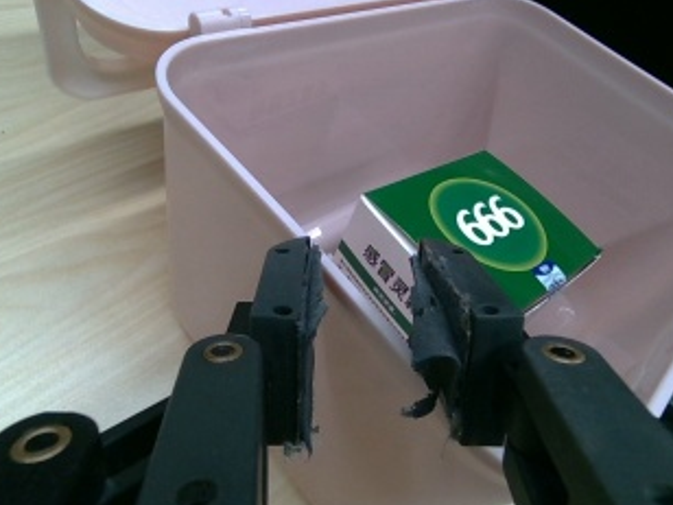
sensor-to-surface at x=477, y=208 distance:
22.6 centimeters
the surface at x=1, y=25 observed depth:
32.9 centimeters
lens-to-surface at x=545, y=370 distance:
6.5 centimeters
distance from camera to the surface at x=276, y=394:
7.7 centimeters
